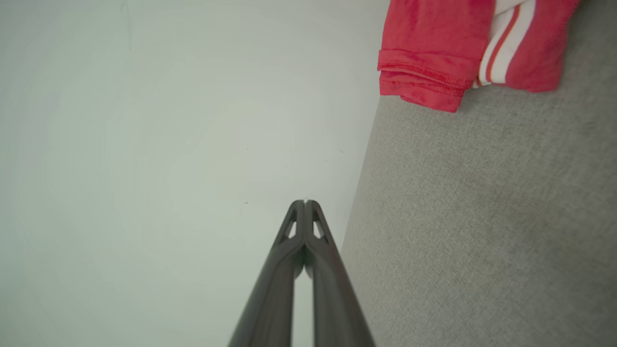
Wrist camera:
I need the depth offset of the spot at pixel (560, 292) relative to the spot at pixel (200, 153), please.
-13.7 in.

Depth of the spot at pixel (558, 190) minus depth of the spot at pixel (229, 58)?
-12.0 in.

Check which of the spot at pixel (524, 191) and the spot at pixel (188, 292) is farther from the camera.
The spot at pixel (188, 292).

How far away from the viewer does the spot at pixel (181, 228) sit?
19.2 in.

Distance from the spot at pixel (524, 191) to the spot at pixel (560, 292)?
2.1 in.

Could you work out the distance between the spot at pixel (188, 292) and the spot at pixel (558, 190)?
24.7 in.

